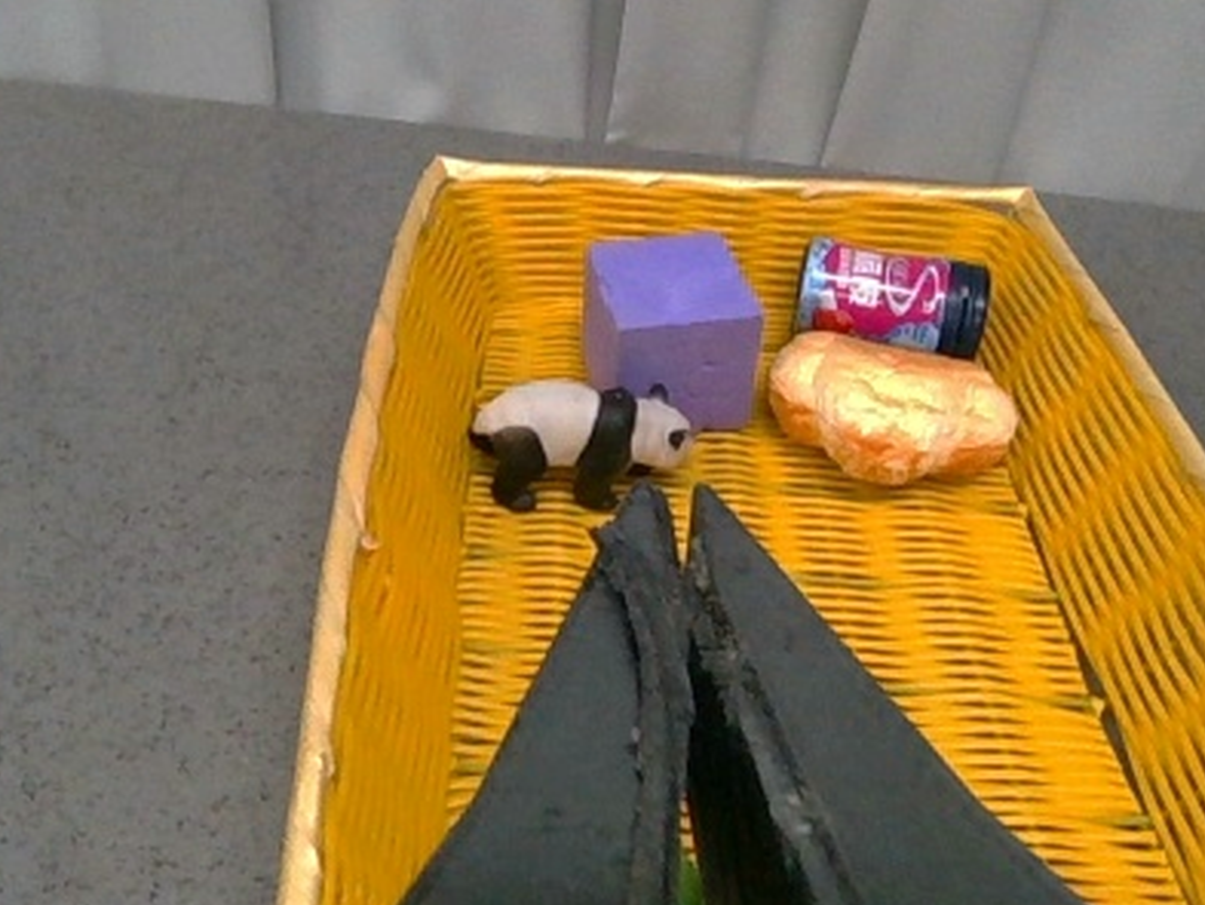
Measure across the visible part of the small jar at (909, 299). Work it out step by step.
True size: about 7.6 cm
Edge pixels: (801, 281), (985, 313)
Size in the image = sqrt((985 - 801)^2 + (313 - 281)^2) = 187 px
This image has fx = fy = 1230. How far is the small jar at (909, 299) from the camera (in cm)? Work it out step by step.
Distance from the camera = focal length * true size / size in the image = 1230 * 7.6 / 187 = 50.0 cm
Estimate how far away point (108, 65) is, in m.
0.72
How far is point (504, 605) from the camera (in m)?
0.42
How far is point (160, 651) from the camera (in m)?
0.41
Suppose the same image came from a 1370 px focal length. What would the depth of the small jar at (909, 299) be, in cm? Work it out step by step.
Distance from the camera = focal length * true size / size in the image = 1370 * 7.6 / 187 = 55.7 cm
